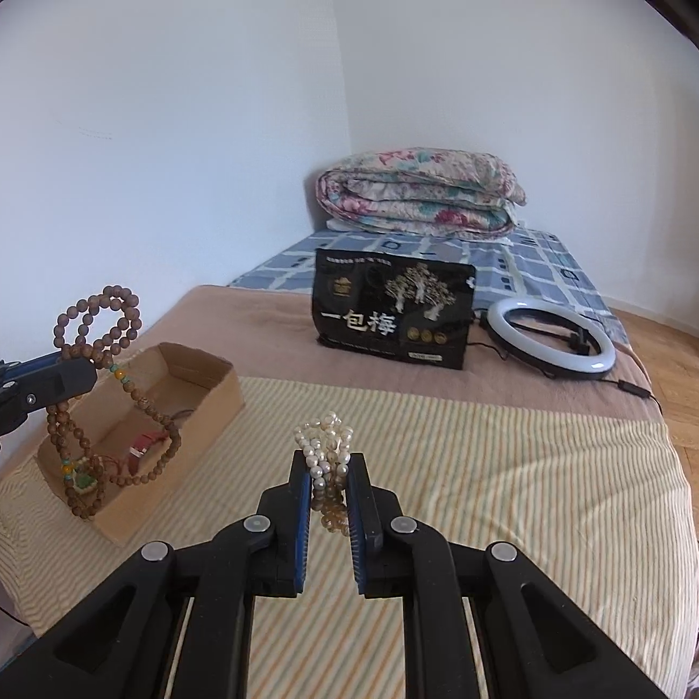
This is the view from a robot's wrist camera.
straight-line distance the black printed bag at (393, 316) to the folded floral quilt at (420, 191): 79.3 cm
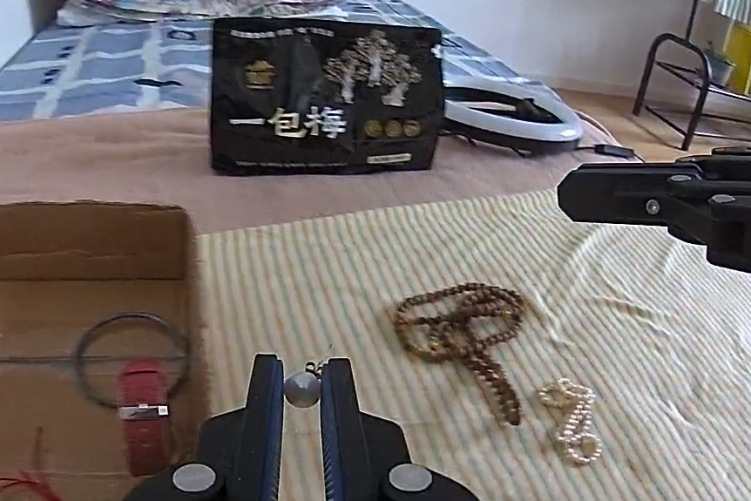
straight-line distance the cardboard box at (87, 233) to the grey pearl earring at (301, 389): 27.8 cm
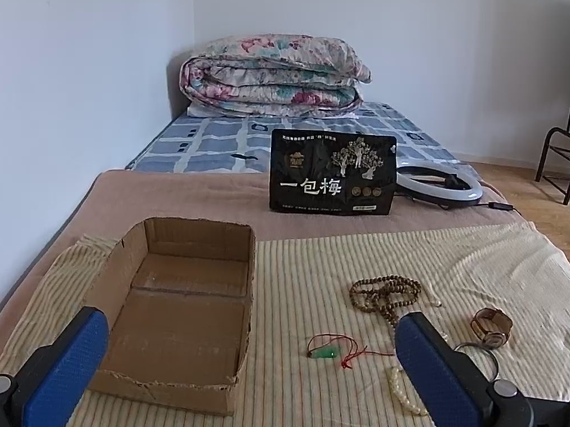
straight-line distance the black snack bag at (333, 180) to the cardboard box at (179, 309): 35.9 cm
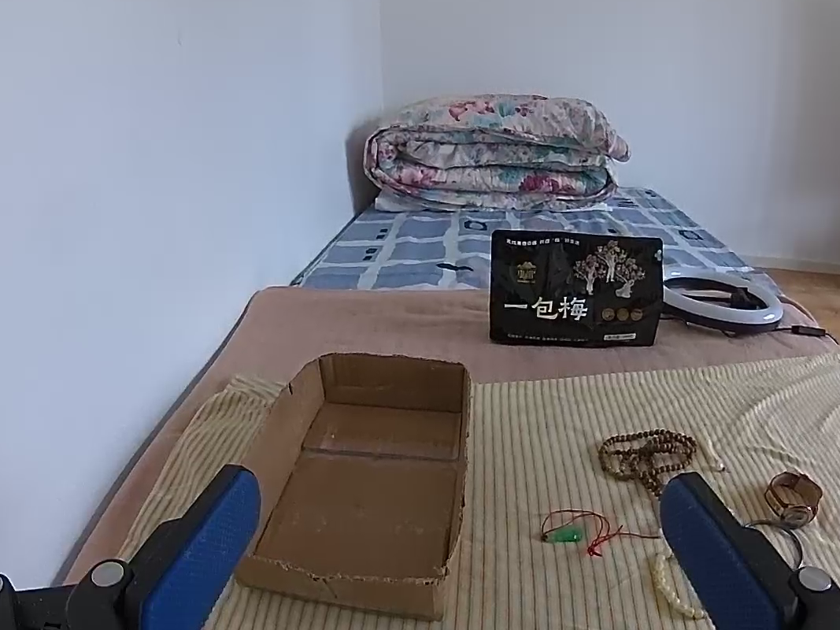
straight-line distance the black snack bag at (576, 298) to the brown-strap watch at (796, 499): 37.5 cm
